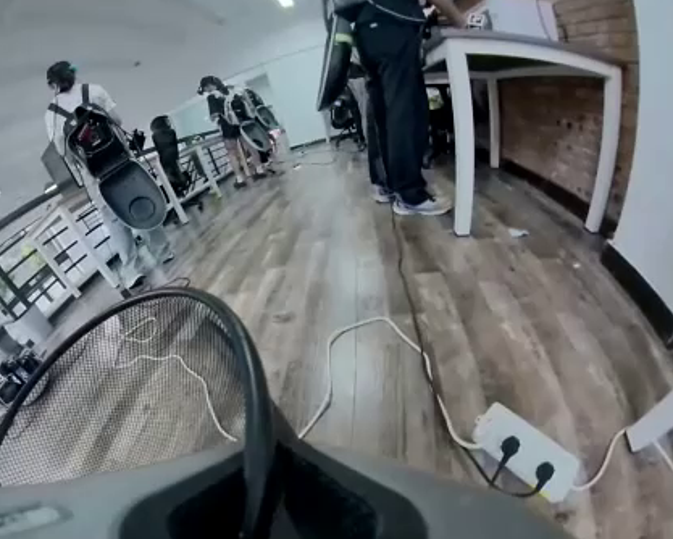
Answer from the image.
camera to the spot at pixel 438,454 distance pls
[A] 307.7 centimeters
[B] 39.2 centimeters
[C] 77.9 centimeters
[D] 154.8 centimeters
B
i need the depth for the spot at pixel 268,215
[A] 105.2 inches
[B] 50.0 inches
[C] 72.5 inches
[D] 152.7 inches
C
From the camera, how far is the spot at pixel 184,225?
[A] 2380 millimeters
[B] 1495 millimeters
A
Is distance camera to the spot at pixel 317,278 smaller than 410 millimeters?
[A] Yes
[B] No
B
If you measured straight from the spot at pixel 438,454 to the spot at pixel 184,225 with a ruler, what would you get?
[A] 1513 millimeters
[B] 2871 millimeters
B
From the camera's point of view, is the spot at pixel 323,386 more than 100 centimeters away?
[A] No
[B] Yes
A
